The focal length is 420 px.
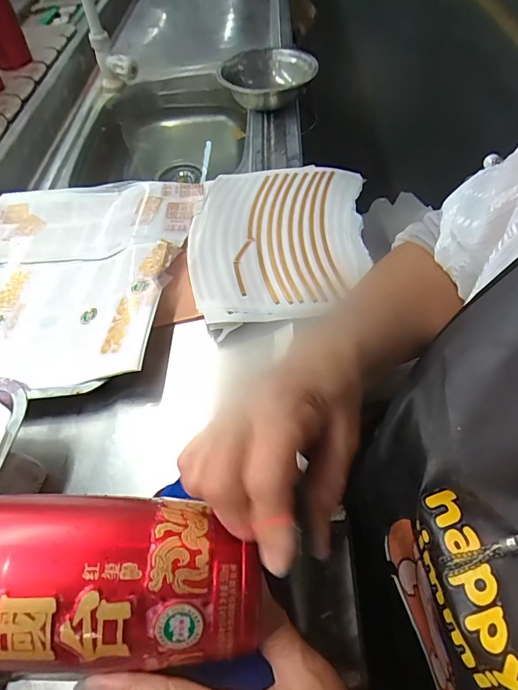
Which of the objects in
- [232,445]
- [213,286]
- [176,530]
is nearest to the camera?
[232,445]

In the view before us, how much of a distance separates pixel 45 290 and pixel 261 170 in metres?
0.329

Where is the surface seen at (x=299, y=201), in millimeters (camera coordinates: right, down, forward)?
(52, -185, 543)

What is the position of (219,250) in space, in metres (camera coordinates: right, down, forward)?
(-0.047, -0.113, 0.504)

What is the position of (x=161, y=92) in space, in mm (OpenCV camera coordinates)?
(-208, -535, 896)

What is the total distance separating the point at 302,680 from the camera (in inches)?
8.46

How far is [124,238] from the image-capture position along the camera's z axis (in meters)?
0.540

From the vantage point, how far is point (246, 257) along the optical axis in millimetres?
498

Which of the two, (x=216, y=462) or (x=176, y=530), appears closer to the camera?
(x=216, y=462)

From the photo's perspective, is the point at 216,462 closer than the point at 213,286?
Yes

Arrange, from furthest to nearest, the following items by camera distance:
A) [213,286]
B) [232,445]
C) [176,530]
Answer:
[213,286]
[176,530]
[232,445]

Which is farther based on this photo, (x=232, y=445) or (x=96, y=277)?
(x=96, y=277)

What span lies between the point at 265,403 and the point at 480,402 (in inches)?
4.27

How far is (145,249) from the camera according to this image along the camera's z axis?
1.650ft

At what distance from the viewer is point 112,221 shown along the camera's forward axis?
0.577 metres

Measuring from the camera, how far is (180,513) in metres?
0.234

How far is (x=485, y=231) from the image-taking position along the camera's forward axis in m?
0.268

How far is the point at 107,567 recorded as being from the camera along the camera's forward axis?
0.675 feet

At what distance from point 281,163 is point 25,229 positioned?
0.374 meters

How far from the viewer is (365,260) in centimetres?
47.1

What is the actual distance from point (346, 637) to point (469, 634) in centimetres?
9.4

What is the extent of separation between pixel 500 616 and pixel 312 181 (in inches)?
20.23

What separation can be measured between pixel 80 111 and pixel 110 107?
62mm
